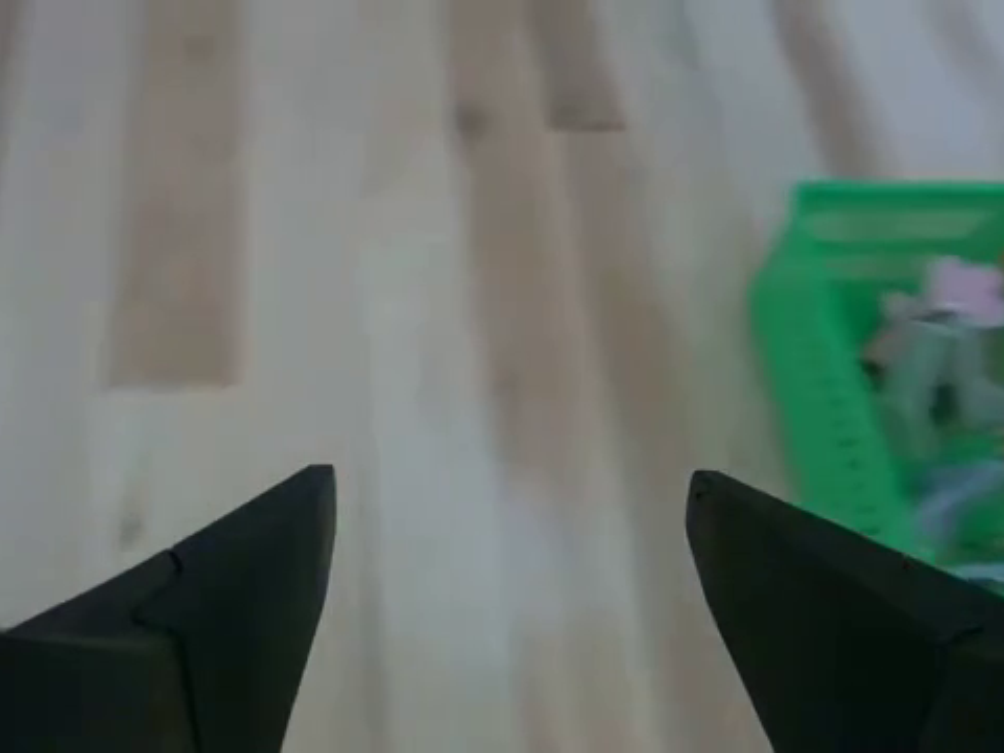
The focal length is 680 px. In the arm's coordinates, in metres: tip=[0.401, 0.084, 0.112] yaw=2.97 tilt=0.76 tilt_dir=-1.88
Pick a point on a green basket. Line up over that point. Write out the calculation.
Green basket: at (864, 233)
Where the gripper would land: (435, 581)
Gap right in the picture ≈ 0.161 m
Gap up in the picture ≈ 0.126 m
Picture right, in the arm's axes = (cos(yaw), sin(yaw)) = (cos(2.97), sin(2.97)) = (-0.985, 0.171)
Picture up, in the arm's axes = (-sin(yaw), cos(yaw)) = (-0.171, -0.985)
Move = gap right · picture right + gap up · picture up = 0.161 · (-0.985, 0.171) + 0.126 · (-0.171, -0.985) = (-0.180, -0.097) m
Goal = tip + move = (0.401, 0.084) + (-0.180, -0.097) = (0.221, -0.013) m
Distance to move = √((-0.180)² + (-0.097)²) = 0.204 m
Lined up before moving (within 0.02 m)? 0.204 ≥ 0.02, so no
